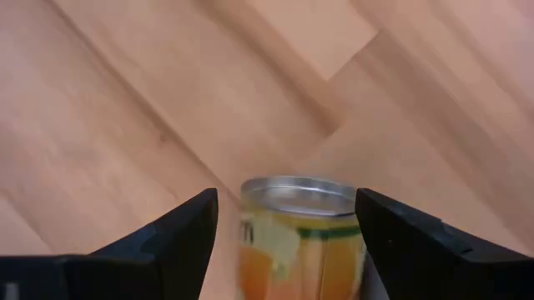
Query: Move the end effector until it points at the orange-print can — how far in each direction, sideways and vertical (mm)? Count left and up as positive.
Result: -5, -19
